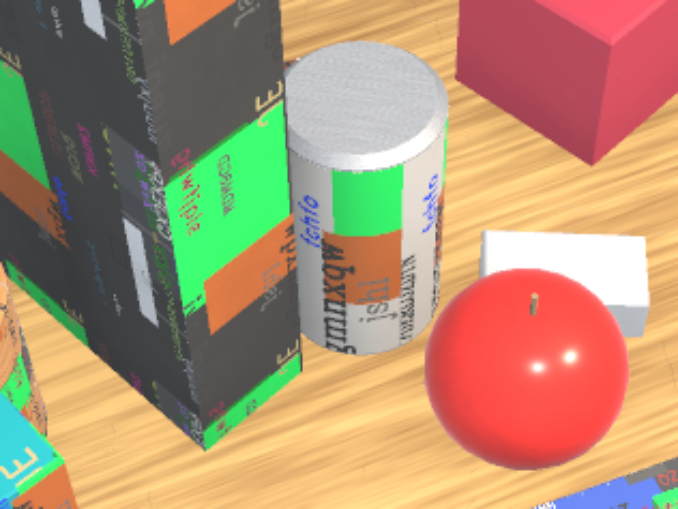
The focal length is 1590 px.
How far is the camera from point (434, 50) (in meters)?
0.773

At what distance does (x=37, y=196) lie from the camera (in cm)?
60.0

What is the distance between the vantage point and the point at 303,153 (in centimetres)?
57.2

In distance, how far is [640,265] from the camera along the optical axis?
0.657 meters

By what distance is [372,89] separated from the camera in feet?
1.925

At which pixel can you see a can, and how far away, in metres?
[365,194], 0.577 metres

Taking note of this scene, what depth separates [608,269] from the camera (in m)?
0.656

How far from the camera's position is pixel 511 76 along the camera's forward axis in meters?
0.724
